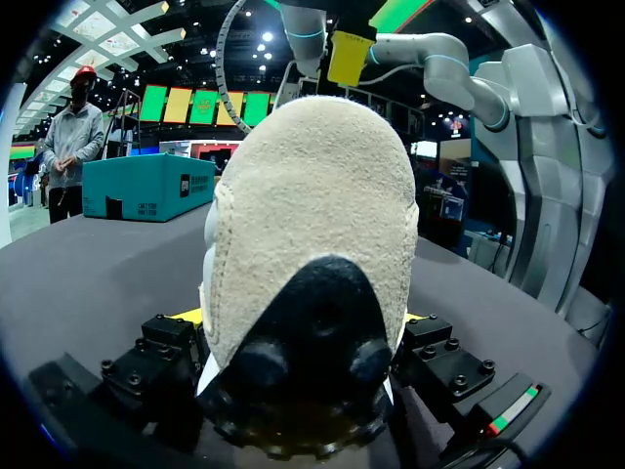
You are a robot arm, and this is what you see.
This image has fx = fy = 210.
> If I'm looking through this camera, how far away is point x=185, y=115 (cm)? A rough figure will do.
approx. 395cm
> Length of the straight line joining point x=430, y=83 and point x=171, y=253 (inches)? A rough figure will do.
approx. 24in
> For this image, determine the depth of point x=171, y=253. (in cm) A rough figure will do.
approx. 22cm
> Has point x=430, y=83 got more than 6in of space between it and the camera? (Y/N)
Y
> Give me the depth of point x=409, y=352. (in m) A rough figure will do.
approx. 0.06m
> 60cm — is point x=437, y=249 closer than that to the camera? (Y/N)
Y
